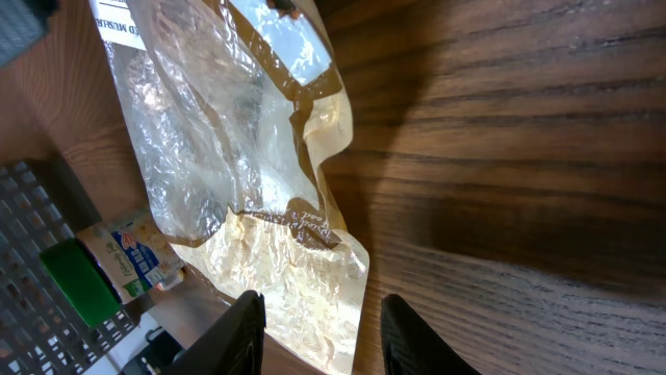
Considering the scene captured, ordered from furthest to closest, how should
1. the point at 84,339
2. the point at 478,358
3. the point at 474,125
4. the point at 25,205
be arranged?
the point at 84,339, the point at 25,205, the point at 478,358, the point at 474,125

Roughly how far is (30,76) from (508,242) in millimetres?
538

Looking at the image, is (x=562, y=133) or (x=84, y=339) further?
(x=84, y=339)

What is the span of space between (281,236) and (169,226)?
56 millimetres

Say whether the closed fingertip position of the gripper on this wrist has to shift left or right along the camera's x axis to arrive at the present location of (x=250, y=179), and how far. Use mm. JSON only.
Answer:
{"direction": "left", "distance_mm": 26}

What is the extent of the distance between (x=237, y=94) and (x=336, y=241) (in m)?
0.058

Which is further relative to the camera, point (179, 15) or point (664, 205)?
point (179, 15)

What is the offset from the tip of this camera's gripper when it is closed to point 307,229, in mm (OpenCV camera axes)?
(-8, -20, 24)

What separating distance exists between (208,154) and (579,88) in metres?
0.101

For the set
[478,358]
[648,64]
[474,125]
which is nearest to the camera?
[648,64]

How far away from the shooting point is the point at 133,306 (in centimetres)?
61.7

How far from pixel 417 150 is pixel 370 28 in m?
0.033

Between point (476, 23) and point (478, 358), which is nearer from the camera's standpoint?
point (476, 23)

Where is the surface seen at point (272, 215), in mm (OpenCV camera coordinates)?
(-21, 10, 121)

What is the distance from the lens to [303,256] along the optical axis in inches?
4.89

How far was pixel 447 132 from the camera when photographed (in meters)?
0.082

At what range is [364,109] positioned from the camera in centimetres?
9.6

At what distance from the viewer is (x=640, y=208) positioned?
6.4 cm

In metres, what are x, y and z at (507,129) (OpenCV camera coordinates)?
(0.039, -0.012, 0.073)

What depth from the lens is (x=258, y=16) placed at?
0.067 meters

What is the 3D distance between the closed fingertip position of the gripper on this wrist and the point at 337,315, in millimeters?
37

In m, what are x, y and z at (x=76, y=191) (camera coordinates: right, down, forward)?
(-0.415, 0.008, 0.548)

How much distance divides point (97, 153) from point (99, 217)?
0.876 feet

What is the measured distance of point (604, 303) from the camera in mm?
76

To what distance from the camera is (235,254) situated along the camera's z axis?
5.39 inches

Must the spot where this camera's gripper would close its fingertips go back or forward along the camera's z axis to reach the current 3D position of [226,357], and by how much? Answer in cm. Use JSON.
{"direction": "back", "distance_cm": 3.3}

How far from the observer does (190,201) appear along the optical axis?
0.438ft
